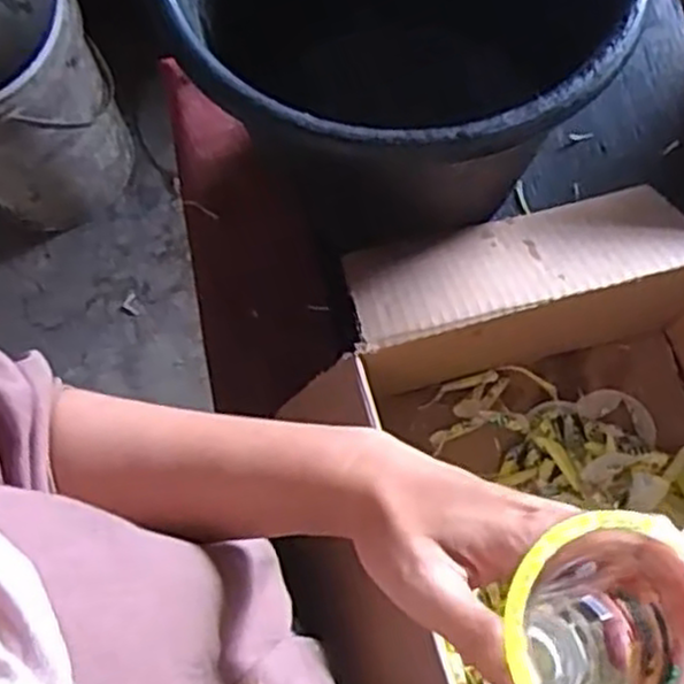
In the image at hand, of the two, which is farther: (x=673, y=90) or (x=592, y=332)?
(x=673, y=90)

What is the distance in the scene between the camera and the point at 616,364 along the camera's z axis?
61.3 centimetres

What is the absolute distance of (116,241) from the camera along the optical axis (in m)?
1.429

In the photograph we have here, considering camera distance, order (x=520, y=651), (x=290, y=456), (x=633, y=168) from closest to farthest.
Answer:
(x=520, y=651)
(x=290, y=456)
(x=633, y=168)

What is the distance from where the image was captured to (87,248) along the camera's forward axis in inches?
56.42

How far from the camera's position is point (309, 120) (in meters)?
0.451

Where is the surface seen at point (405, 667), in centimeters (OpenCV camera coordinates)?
(4.1, 21.1, 53.5)

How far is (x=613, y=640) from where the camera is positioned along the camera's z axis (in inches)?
12.01

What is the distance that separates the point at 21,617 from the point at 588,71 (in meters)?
0.379

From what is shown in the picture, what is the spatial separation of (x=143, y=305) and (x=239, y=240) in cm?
76.4

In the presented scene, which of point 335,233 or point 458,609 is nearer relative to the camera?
point 458,609

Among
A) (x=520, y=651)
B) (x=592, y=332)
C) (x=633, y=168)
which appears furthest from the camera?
(x=633, y=168)

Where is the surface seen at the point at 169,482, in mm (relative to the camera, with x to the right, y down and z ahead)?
(-70, 58, 347)

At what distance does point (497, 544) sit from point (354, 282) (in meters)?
0.328

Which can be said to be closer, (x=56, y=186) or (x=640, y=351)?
(x=640, y=351)

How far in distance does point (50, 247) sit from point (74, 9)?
41.1cm

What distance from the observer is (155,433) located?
0.362m

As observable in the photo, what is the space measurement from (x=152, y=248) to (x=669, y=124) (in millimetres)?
924

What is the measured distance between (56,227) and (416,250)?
1001mm

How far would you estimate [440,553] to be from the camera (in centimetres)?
27.3

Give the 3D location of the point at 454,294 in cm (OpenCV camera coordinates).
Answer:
(7.1, -2.9, 52.7)

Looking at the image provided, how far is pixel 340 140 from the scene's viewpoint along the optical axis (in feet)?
1.476

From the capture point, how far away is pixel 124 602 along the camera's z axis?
26.9 centimetres
